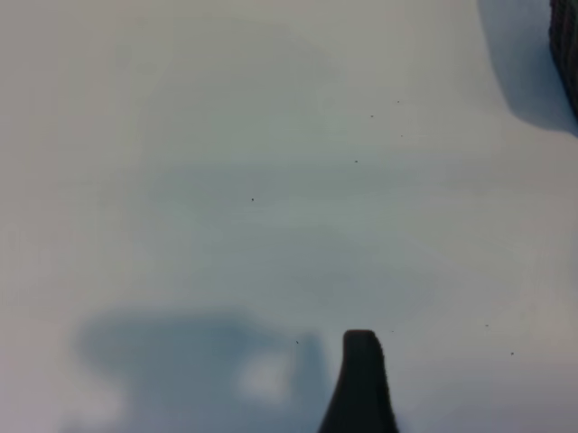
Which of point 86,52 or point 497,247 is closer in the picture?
point 497,247

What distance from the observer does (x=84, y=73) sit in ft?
1.434

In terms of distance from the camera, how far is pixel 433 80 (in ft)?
1.413

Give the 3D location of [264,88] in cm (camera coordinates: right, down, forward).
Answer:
(-2.8, -10.6, 42.8)

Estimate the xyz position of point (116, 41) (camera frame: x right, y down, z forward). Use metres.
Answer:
(-0.174, -0.160, 0.458)

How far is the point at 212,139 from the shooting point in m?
0.399

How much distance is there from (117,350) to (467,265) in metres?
0.251

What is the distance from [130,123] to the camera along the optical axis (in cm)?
40.8

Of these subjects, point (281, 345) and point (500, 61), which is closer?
point (281, 345)

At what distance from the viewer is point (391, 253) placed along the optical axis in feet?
1.136

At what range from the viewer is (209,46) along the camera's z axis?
45.5 centimetres

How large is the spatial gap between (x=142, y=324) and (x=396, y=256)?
0.186 m

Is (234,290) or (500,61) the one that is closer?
(234,290)

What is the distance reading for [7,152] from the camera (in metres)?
0.393

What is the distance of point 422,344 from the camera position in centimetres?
31.4

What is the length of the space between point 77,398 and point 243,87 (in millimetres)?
280

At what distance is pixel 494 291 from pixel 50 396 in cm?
30.4

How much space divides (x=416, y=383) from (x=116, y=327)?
20.3cm

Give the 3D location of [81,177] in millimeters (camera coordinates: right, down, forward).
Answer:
(-173, -22, 381)

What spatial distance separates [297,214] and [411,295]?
0.339 ft

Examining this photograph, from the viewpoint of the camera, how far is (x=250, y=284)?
1.100 ft
